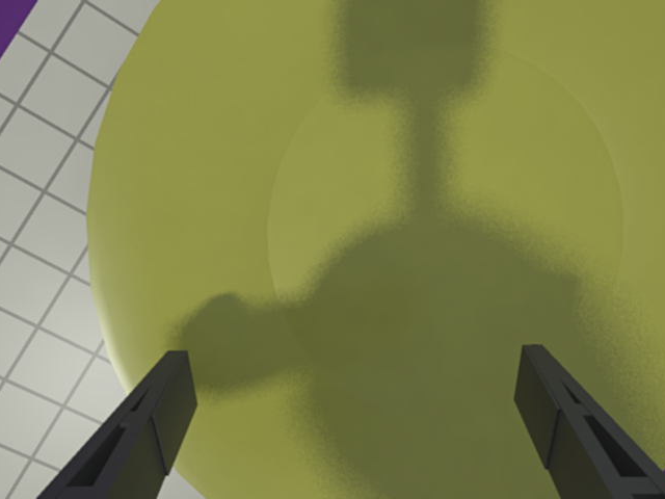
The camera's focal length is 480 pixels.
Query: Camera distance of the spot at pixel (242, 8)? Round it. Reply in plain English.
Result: It's roughly 13 cm from the lens.
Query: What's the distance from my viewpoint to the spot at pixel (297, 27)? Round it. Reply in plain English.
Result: About 14 cm.
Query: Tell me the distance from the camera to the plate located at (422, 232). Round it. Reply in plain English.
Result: 15 cm, roughly.
